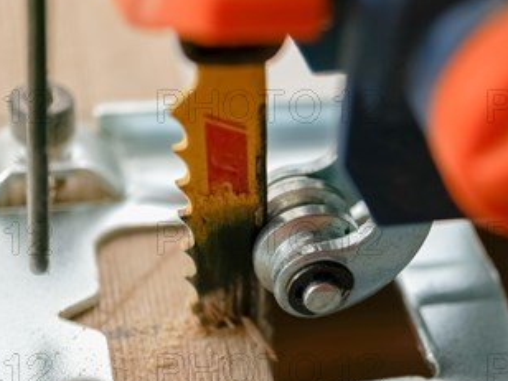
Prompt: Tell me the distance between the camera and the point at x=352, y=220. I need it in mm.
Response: 215 millimetres.

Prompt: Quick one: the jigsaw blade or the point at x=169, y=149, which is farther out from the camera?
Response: The point at x=169, y=149.

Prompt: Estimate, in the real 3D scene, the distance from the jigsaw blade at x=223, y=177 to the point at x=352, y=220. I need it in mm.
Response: 16 millimetres.

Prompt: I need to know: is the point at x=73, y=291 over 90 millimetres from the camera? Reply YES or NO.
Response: YES.

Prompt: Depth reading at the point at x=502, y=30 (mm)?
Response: 166 millimetres.

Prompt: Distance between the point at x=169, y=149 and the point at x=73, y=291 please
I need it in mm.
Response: 30 millimetres.

